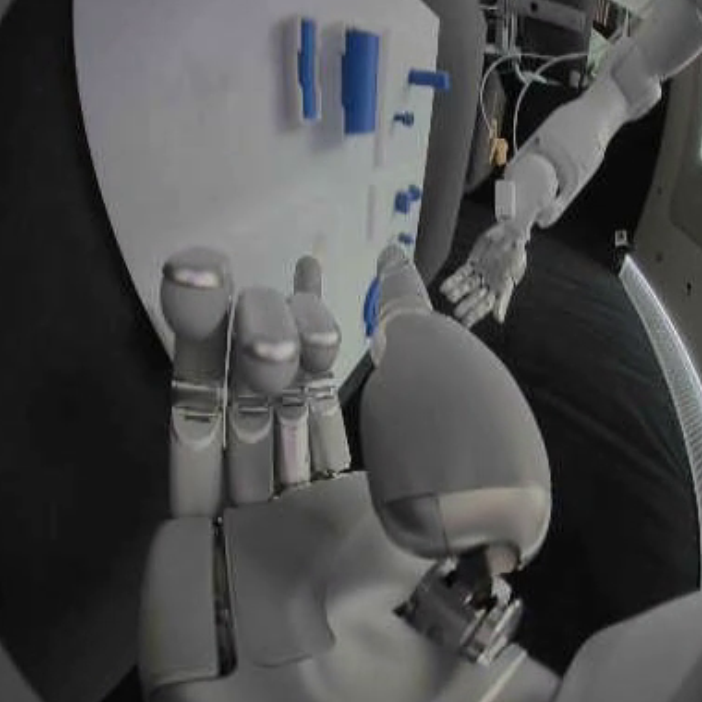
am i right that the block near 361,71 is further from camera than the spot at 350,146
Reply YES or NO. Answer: NO.
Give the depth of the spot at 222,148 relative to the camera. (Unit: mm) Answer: Roughly 103 millimeters.
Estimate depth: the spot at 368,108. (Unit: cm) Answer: Roughly 14.0 centimeters.
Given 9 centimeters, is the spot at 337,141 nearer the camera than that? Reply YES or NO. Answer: NO.
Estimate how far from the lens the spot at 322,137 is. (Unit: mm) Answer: Roughly 155 millimeters.
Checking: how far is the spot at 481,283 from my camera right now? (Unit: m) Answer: Roughly 0.359 meters.
